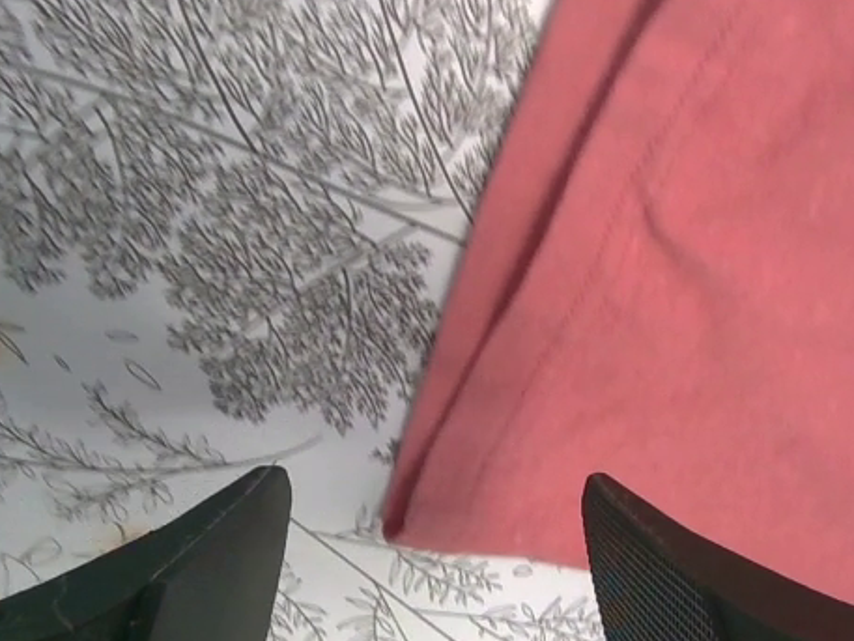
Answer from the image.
* **lateral correction for the rose-red cloth @ (772, 320):** Right.
